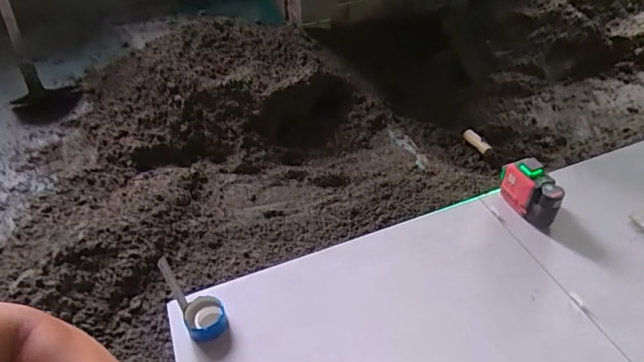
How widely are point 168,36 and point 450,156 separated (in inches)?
38.74

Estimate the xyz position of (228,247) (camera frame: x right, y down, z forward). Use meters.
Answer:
(-0.210, 0.150, 1.006)

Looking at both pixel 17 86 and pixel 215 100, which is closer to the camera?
pixel 215 100

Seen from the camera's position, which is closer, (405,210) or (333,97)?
(405,210)

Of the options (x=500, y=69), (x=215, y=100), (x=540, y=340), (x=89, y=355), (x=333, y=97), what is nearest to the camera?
(x=89, y=355)

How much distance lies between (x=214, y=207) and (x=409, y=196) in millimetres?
487

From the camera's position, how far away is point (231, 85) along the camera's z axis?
4.123ft

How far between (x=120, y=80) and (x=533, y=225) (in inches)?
51.65

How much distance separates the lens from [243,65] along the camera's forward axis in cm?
144.7

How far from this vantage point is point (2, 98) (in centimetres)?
152.8

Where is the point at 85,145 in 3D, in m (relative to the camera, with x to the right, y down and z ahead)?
(-0.713, -0.106, 1.347)

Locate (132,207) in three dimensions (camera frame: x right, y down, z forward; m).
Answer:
(-0.442, 0.062, 1.047)

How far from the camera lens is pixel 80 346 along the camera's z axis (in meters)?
0.362

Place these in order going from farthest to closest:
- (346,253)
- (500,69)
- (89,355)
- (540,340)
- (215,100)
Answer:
(500,69), (215,100), (346,253), (540,340), (89,355)

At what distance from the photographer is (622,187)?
1082 mm

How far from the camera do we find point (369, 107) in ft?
4.516

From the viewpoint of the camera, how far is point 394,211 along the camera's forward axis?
1074mm

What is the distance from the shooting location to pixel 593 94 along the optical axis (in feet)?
4.991

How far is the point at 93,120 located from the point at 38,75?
12.25 inches

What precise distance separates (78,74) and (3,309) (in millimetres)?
1545

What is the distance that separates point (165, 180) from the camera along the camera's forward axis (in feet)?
3.788

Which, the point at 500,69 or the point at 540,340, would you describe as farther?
the point at 500,69

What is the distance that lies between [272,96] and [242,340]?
0.710 meters
